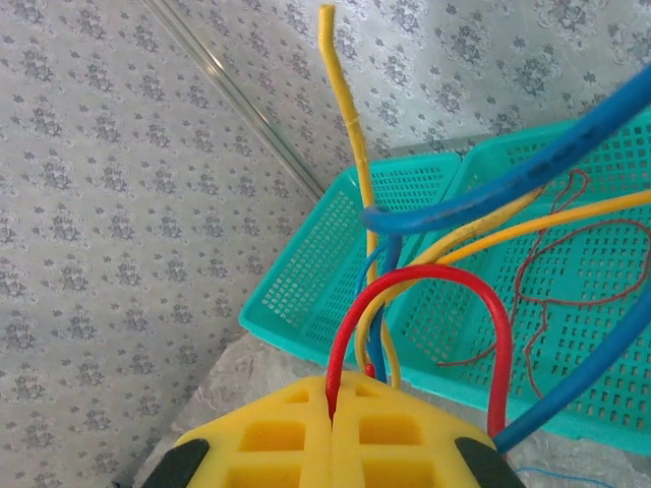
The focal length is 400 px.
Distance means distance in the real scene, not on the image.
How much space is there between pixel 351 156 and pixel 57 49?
20.99 inches

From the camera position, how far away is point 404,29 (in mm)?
516

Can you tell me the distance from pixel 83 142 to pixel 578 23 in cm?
72.4

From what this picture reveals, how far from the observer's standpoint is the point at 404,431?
2.83 inches

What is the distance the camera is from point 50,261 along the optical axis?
650mm

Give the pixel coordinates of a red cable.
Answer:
(425,272)

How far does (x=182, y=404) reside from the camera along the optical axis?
80.5 cm

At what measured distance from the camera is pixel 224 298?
848 millimetres

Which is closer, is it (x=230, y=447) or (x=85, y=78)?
(x=230, y=447)

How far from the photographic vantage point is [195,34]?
0.751m

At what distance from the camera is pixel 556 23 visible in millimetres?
413

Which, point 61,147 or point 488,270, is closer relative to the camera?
point 488,270

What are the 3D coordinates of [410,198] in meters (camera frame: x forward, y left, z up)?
(0.681, -0.143, 0.078)

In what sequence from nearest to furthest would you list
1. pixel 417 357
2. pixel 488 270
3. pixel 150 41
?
pixel 417 357 → pixel 488 270 → pixel 150 41

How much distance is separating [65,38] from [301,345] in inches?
24.72

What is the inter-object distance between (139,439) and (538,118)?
34.18 inches

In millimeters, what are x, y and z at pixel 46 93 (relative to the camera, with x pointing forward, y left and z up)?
(633, 452, 244)

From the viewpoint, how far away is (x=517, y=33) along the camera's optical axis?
0.442m
